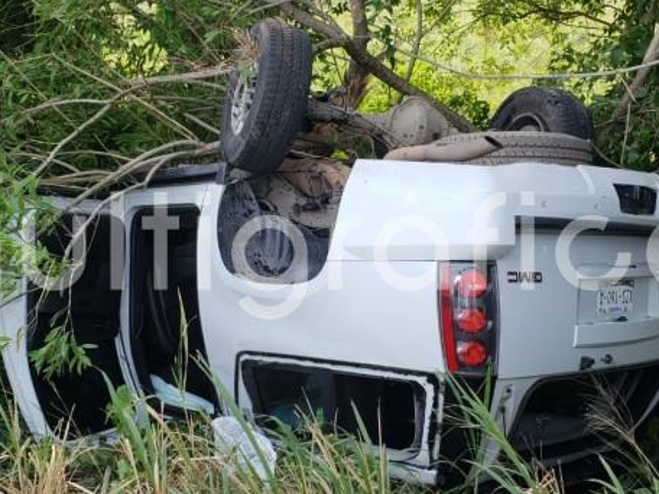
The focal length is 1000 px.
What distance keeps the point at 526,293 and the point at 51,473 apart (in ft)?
5.52

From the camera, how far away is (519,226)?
3459mm

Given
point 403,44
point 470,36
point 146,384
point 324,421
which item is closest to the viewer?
point 324,421

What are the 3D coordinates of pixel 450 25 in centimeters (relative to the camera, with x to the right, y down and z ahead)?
(113, -209, 942)

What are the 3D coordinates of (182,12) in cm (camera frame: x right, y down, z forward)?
(-81, -129, 547)

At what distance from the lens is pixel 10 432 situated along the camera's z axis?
3.45m

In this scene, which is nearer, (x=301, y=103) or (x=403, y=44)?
(x=301, y=103)

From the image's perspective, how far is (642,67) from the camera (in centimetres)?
526

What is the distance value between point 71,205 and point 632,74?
132 inches

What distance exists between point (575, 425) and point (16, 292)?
96.2 inches

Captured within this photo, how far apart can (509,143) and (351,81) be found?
242cm

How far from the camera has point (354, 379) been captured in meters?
3.71

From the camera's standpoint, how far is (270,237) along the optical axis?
4333 millimetres

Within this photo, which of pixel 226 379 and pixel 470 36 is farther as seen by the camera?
pixel 470 36

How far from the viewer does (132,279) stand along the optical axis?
15.6ft

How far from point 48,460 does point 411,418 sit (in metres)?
1.31

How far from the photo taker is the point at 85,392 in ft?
15.3

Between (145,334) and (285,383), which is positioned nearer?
(285,383)

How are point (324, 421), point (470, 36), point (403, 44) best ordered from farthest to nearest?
1. point (470, 36)
2. point (403, 44)
3. point (324, 421)

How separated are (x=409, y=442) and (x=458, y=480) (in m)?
0.24

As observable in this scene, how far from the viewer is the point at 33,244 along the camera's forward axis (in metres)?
4.18

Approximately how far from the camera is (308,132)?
4.68 m

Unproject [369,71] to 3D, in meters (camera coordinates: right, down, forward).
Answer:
(0.24, -1.08, 6.12)
